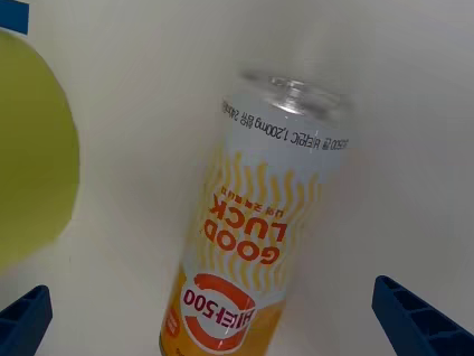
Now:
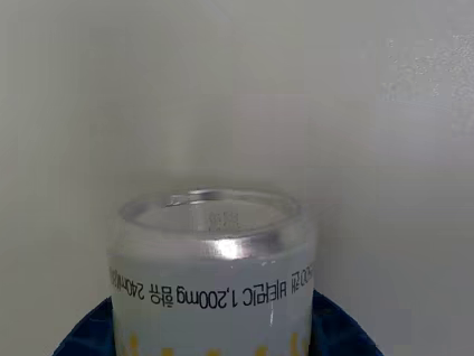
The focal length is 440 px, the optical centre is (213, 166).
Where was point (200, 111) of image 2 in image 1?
[275, 30]
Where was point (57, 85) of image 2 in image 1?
[184, 9]
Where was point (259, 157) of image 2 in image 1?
[312, 65]
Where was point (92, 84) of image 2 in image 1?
[206, 9]
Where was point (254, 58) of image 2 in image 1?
out of view
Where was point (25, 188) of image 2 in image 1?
[158, 80]
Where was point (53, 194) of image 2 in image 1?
[175, 85]
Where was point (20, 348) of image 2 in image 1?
[146, 189]
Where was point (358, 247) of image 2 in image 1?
[377, 138]
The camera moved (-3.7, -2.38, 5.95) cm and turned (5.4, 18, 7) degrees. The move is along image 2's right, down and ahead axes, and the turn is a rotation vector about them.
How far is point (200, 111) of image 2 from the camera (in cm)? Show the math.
Match in image 1: (275, 30)
Lens distortion: small
With the camera's turn undone = (275, 30) rotated by (-5.4, -18, -7) degrees = (122, 75)
Shift in x = 122 - 200 = -78 px
Pixels from centre = 122 - 213 = -91 px
Depth = (focal length * move right - pixels from centre * move ahead) / shift = (440 * (-3.7) - (-91) * 5.95) / (-78) = (-1628 - (-541.45)) / (-78) = -1086.55 / (-78) = 13.9 cm
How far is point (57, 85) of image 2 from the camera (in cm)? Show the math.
Match in image 1: (184, 9)
Lens distortion: small
With the camera's turn undone = (184, 9) rotated by (-5.4, -18, -7) degrees = (23, 58)
Shift in x = 23 - 57 = -34 px
Pixels from centre = 23 - 213 = -190 px
Depth = (focal length * move right - pixels from centre * move ahead) / shift = (440 * (-3.7) - (-190) * 5.95) / (-34) = (-1628 - (-1130.5)) / (-34) = -497.5 / (-34) = 14.6 cm
